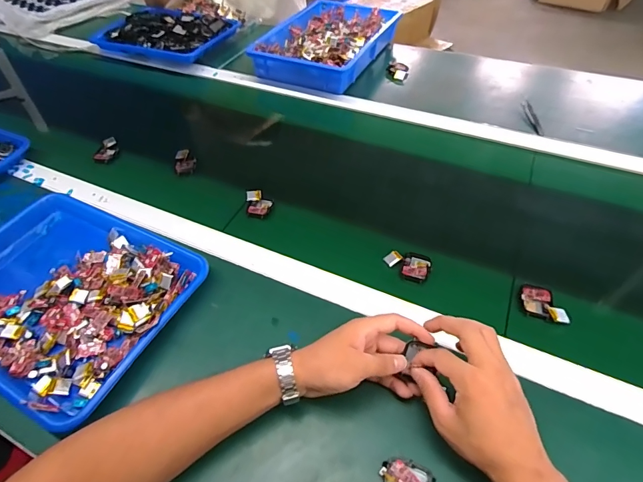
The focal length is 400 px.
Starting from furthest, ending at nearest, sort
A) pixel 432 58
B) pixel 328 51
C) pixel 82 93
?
1. pixel 432 58
2. pixel 82 93
3. pixel 328 51

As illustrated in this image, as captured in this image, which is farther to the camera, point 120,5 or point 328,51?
point 120,5

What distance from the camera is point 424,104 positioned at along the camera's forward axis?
227.8 cm

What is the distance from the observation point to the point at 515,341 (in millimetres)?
477

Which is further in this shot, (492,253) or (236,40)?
(236,40)

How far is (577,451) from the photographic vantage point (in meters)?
0.406

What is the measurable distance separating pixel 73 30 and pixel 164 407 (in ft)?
3.755

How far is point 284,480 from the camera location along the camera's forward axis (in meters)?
0.379

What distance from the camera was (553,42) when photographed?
2.320 meters

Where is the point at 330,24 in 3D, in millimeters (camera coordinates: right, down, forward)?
(22, -523, 957)

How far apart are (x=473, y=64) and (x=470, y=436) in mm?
2283

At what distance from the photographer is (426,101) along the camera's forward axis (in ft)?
7.453

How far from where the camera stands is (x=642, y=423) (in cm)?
40.8

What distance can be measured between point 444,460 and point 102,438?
315 millimetres

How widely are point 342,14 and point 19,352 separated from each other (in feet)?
3.218

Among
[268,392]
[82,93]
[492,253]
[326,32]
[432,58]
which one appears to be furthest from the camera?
[432,58]

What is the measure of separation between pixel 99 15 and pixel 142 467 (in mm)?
1203

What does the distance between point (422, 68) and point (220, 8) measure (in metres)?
1.524

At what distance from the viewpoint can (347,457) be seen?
1.288 ft

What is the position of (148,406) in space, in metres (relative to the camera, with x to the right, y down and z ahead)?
(-0.162, 0.155, 0.364)

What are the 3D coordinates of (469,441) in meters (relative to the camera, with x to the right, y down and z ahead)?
(0.125, 0.169, 0.339)

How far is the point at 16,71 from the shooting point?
1223 millimetres

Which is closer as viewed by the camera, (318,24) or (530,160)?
(530,160)
